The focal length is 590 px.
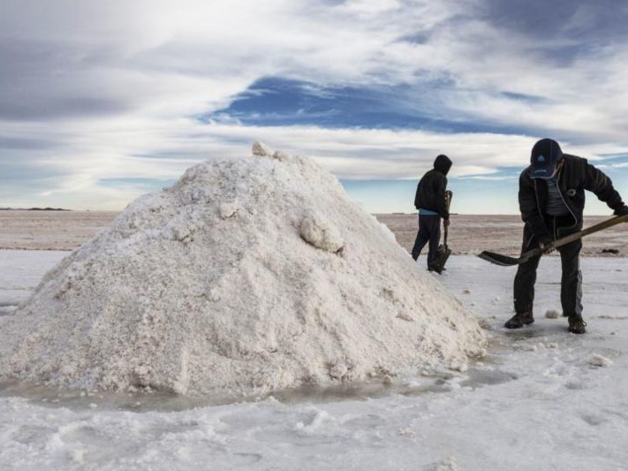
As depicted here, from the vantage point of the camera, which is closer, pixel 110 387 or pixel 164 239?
pixel 110 387

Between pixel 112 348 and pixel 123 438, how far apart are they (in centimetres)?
105

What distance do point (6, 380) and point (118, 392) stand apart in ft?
2.96

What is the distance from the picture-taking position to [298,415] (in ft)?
10.0

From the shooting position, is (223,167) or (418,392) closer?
(418,392)

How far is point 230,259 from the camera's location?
4.28 m

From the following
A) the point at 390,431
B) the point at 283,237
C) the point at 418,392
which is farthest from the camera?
the point at 283,237

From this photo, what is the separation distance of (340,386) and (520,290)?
2.39 m

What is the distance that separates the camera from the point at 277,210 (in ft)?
15.8

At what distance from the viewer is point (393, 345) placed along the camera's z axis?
4.01m

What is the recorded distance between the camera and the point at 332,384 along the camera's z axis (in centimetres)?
353

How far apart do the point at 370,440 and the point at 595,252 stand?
1163 centimetres

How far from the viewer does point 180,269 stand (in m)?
4.26

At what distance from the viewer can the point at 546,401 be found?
3.19 meters

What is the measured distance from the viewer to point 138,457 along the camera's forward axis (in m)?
2.58

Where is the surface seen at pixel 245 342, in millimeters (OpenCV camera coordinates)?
(-421, 664, 3702)

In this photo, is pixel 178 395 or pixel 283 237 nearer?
pixel 178 395

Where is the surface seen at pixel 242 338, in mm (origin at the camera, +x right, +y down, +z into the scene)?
(-445, 645, 3720)

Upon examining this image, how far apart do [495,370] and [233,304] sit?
179 centimetres

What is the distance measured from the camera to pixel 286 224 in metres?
4.70

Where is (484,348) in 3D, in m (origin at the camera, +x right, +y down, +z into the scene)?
(1.29, 0.85, 4.41)

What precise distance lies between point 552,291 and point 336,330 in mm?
4320

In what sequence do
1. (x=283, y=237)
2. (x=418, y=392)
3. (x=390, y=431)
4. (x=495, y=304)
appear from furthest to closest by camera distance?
(x=495, y=304), (x=283, y=237), (x=418, y=392), (x=390, y=431)
